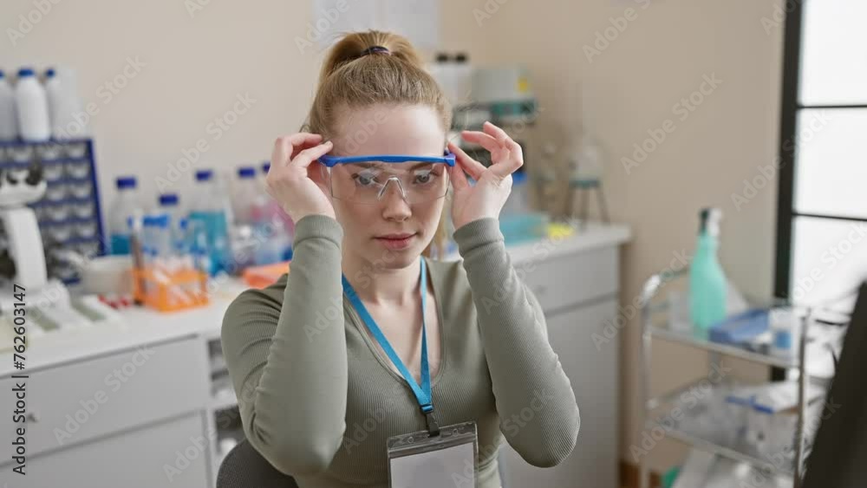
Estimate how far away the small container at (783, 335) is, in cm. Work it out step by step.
Opposite edges: (784, 307), (784, 357)
Real size ~ 13.5 cm
Size in pixels = 357 - 307 = 50 px
Focal length ~ 750 px
Distance = focal length * real size / size in pixels = 750 * 13.5 / 50 = 202.5 cm
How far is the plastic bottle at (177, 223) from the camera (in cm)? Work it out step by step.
Opposite edges: (166, 192), (182, 255)
Real size ~ 18.3 cm
Size in pixels = sqrt((182 - 166)**2 + (255 - 192)**2) = 65 px
Distance = focal length * real size / size in pixels = 750 * 18.3 / 65 = 211.2 cm
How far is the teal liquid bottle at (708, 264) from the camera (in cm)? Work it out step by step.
Opposite edges: (705, 208), (704, 335)
Real size ~ 37.2 cm
Size in pixels = sqrt((705 - 704)**2 + (335 - 208)**2) = 127 px
Distance = focal length * real size / size in pixels = 750 * 37.2 / 127 = 219.7 cm
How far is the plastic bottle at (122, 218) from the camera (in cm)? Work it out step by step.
Opposite edges: (132, 175), (116, 254)
Real size ~ 23.4 cm
Size in pixels = sqrt((132 - 116)**2 + (254 - 175)**2) = 81 px
Distance = focal length * real size / size in pixels = 750 * 23.4 / 81 = 216.7 cm
